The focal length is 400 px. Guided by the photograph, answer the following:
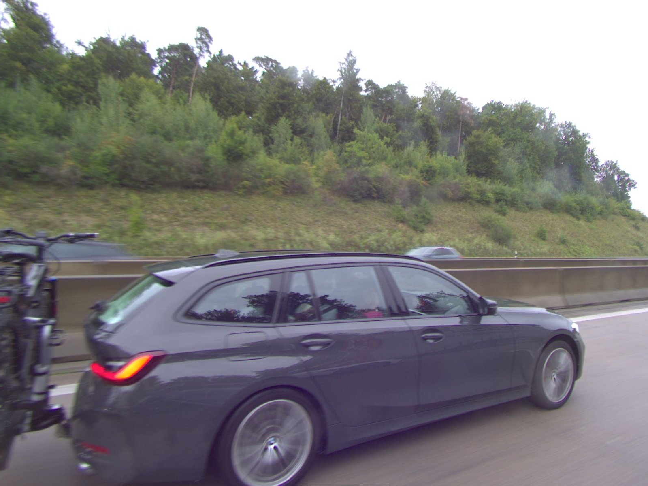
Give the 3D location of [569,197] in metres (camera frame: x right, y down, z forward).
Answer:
(43.75, -7.88, 68.55)

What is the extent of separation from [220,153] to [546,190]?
5515 cm

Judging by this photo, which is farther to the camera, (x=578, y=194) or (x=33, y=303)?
(x=578, y=194)

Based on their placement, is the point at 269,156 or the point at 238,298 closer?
the point at 238,298

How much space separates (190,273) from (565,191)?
274ft

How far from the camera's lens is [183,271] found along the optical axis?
95.3 inches

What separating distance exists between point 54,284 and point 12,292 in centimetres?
44

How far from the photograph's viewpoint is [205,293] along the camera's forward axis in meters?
3.68

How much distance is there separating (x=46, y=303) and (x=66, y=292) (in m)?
0.12

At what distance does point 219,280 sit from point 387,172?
1650 inches

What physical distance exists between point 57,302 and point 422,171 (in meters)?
49.2

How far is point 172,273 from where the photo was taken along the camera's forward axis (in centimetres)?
243

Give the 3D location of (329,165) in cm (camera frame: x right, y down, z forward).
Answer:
(62, -766, 4138)

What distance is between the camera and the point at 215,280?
8.05 feet

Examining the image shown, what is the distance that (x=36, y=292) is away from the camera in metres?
2.25

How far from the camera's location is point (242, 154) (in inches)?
1413

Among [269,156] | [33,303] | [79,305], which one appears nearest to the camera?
[79,305]

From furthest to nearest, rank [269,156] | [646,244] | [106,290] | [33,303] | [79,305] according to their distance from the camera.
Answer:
[646,244] > [269,156] > [106,290] > [33,303] > [79,305]

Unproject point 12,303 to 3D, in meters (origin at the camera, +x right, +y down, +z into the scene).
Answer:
(-1.62, 0.30, 2.19)

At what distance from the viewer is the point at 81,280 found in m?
2.14

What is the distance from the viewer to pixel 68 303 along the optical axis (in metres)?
2.32

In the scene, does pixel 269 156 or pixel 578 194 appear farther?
pixel 578 194

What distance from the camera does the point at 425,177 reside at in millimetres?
49317
